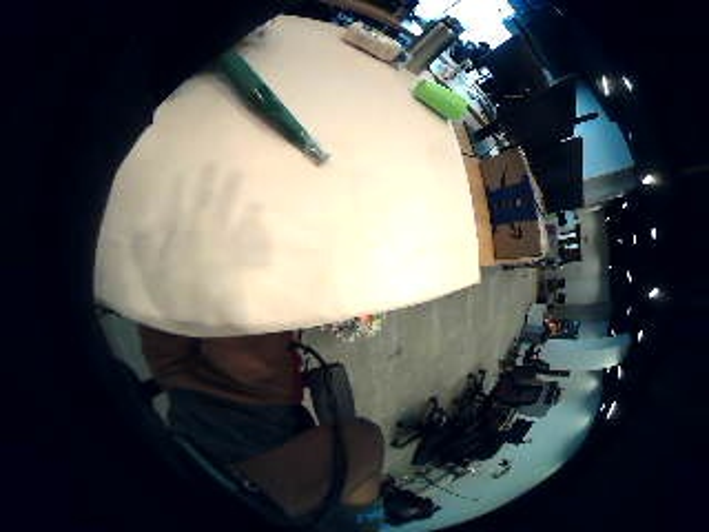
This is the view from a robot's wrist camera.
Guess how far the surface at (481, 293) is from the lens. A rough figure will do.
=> 1.57m
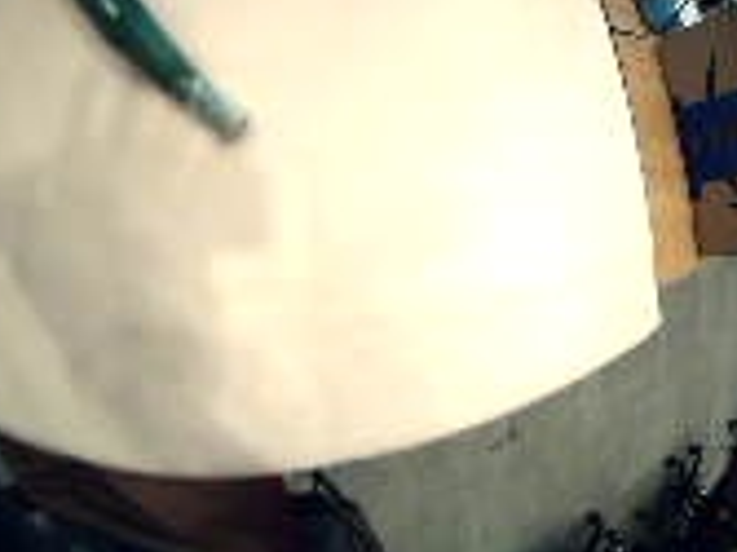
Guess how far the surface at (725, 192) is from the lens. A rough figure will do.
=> 0.31m
